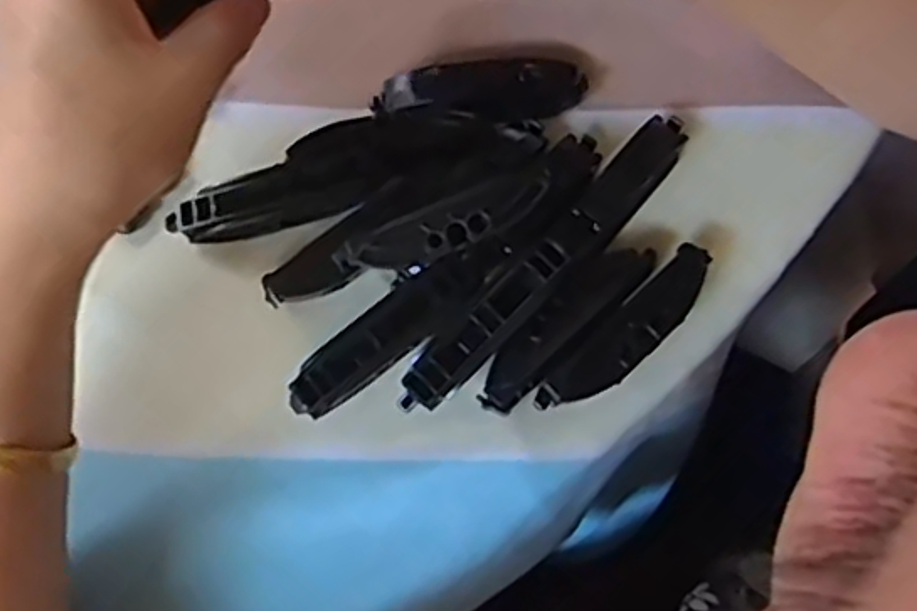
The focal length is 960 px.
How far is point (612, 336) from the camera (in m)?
0.338
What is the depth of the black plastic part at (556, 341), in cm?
34.4
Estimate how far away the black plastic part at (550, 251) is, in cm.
34.5
